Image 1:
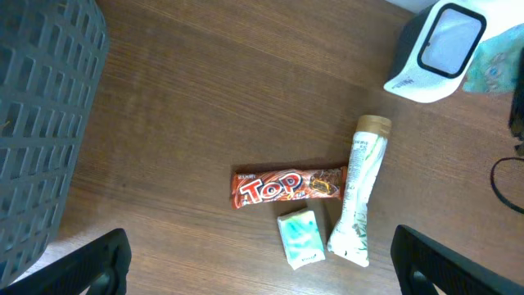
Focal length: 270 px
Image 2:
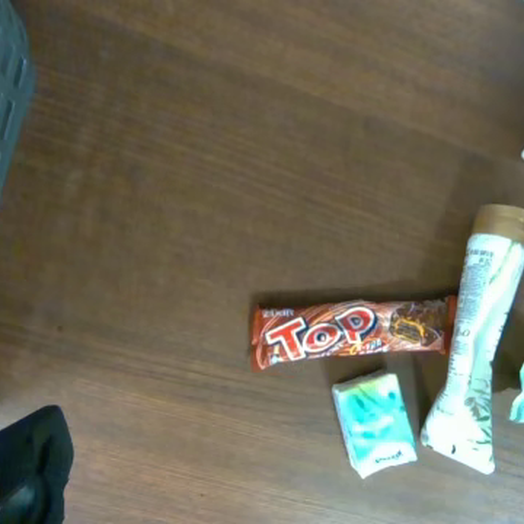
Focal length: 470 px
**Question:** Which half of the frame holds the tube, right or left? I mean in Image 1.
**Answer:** right

